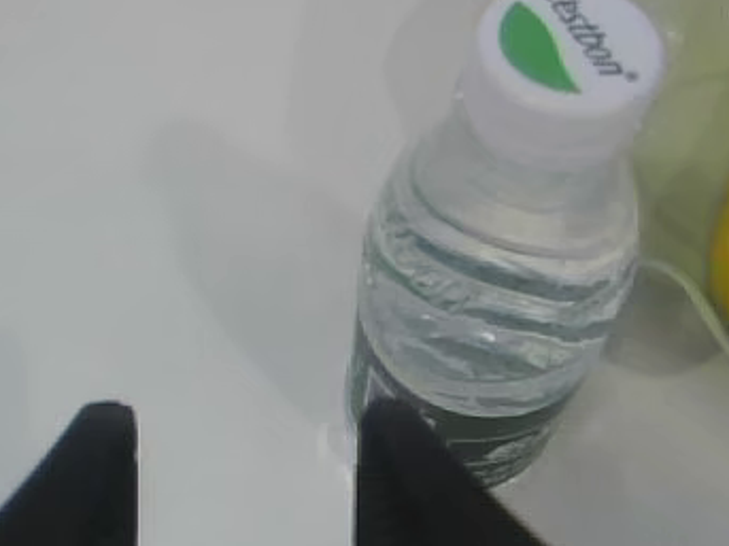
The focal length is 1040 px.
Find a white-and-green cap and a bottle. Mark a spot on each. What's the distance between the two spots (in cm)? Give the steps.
White-and-green cap: at (557, 92), depth ≈ 17.0 cm
Bottle: at (502, 230), depth ≈ 20.3 cm
Difference in the image plane ≈ 2.3 cm
Depth difference = 20.3 - 17.0 = 3.3 cm
Distance = √(difference in the image plane² + depth difference²) = √(2.3² + 3.3²) = 4.0 cm
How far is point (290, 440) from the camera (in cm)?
32.3
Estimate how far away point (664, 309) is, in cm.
34.5
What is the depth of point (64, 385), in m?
0.337
